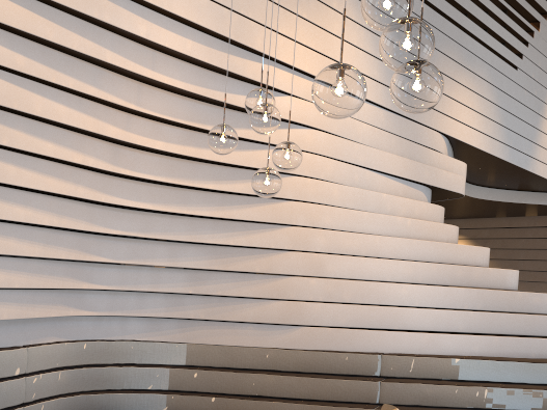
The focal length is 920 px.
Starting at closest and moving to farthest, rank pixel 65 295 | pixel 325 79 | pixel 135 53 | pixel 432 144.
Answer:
1. pixel 325 79
2. pixel 135 53
3. pixel 65 295
4. pixel 432 144

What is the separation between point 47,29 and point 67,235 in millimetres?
1333

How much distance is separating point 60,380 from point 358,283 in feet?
7.76

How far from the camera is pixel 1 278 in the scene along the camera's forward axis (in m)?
4.81

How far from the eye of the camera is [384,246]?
7.21 metres

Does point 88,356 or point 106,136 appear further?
point 88,356

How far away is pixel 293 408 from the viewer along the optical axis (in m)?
6.36

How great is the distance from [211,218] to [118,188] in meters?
1.06

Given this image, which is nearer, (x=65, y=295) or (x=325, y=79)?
(x=325, y=79)

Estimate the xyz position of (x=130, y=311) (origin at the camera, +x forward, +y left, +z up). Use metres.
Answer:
(6.23, 0.99, -0.74)

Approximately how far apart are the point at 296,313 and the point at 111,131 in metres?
2.12

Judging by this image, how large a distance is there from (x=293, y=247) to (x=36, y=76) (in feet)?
8.59

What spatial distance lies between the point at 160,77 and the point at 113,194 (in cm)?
77

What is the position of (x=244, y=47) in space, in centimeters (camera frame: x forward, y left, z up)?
(605, 19, 101)

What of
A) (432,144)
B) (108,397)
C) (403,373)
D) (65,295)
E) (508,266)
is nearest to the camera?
(65,295)

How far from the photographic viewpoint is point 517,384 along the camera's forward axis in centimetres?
698

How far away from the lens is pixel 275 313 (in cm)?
660

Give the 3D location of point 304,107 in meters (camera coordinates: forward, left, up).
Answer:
(6.68, -0.22, 0.69)

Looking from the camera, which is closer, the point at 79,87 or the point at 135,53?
the point at 79,87

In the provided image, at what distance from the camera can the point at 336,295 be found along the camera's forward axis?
6.80m

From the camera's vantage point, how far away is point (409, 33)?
2.85 meters

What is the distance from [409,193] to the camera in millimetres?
8211

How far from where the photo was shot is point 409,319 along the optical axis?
705cm
